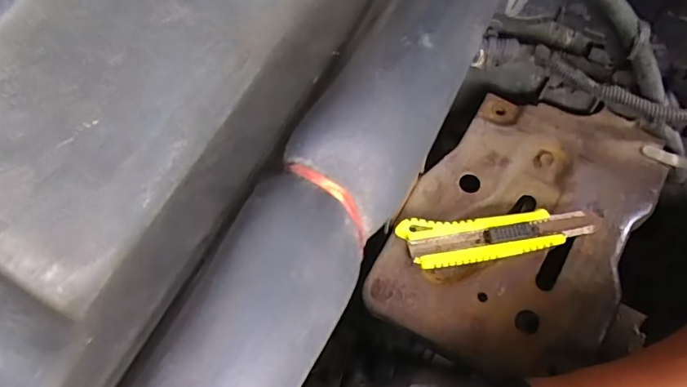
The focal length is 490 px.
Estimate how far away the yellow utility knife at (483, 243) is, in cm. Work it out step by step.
Edge pixels: (396, 236), (596, 222)
Actual size across the view: about 15.8 cm
Size in the image = sqrt((596 - 396)^2 + (236 - 222)^2) = 200 px
Depth = focal length * actual size / size in the image = 490 * 15.8 / 200 = 38.7 cm
